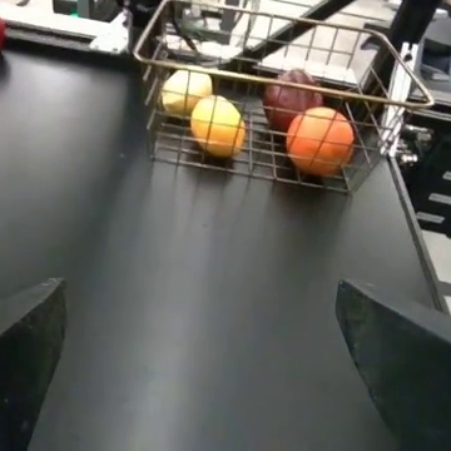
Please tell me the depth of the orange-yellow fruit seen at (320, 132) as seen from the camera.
43.2 cm from the camera.
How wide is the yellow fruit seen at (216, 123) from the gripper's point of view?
5.6 cm wide.
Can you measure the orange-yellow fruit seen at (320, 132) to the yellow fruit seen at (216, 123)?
Roughly 11.1 cm.
